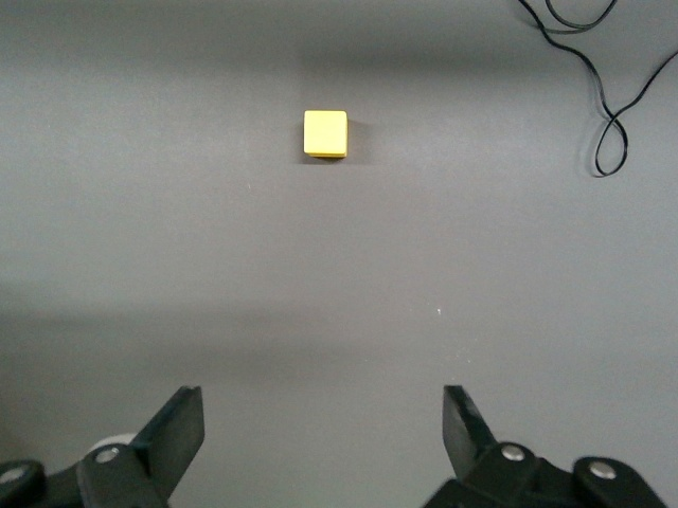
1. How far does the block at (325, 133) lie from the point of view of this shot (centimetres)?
Roughly 49.0 cm from the viewpoint.
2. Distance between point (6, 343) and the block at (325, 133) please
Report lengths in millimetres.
Somewhere around 563 mm.
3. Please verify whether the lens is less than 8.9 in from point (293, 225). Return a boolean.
false
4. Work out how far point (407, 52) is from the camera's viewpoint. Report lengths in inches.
Looks like 20.3 in.
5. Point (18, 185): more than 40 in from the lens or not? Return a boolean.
false
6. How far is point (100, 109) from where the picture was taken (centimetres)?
54.5 cm, roughly.
